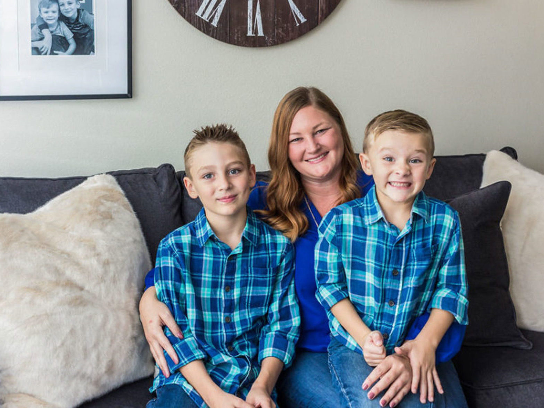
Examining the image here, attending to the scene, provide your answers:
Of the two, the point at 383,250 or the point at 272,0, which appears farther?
the point at 272,0

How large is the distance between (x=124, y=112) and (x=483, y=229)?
4.29 ft

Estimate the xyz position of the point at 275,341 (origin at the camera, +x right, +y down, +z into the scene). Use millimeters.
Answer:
(9, 360, 1666)

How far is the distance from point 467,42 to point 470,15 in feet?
0.34

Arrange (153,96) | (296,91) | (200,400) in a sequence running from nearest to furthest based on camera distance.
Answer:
(200,400)
(296,91)
(153,96)

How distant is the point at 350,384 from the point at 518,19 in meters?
1.83

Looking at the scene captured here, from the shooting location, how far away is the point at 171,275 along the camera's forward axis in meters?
1.65

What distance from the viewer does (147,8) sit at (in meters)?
2.26

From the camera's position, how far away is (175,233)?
1.71 meters

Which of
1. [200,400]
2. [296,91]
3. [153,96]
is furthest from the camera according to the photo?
[153,96]

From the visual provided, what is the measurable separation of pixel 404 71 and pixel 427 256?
1.15 m

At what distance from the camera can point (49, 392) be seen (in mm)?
1524

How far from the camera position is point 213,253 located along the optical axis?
168 centimetres

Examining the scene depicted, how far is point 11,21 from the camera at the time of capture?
211 cm

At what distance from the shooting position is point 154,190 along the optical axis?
6.65 feet

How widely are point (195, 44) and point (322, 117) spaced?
74 centimetres

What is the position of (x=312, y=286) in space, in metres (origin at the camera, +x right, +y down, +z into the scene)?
(0.11, 0.23, 1.78)

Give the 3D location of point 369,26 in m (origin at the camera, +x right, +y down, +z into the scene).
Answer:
(0.38, -0.70, 2.50)

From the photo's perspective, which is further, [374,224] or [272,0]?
[272,0]

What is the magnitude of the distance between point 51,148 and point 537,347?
5.72ft

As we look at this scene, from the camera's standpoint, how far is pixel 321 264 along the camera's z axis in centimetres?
170

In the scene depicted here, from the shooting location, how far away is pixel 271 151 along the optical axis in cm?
188
